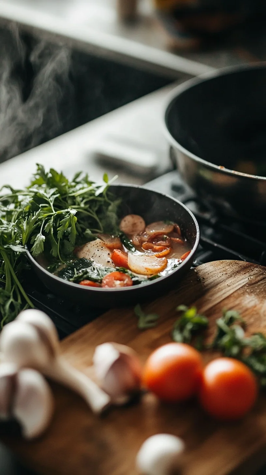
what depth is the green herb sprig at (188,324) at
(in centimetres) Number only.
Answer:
85.8
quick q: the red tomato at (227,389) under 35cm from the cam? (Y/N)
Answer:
N
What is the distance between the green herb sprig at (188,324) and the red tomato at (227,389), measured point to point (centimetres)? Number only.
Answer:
12.0
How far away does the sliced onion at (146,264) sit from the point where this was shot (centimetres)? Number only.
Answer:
95.7
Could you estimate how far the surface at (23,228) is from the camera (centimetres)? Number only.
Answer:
94.0
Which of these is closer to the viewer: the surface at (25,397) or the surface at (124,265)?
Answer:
surface at (25,397)
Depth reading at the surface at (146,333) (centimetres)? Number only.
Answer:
87.1
